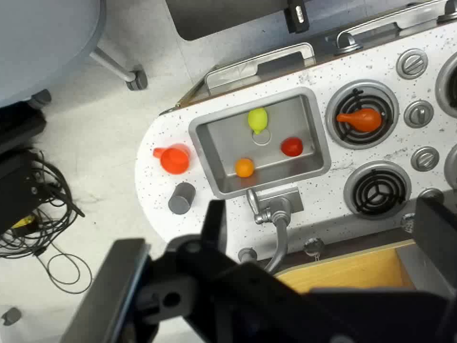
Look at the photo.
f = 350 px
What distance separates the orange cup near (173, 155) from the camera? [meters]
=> About 0.652 meters from the camera.
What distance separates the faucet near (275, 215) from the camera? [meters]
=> About 0.667 meters from the camera.
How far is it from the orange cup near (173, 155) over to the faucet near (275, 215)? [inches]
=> Approximately 8.7 inches.
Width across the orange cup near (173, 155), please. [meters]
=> Close to 0.056 meters.
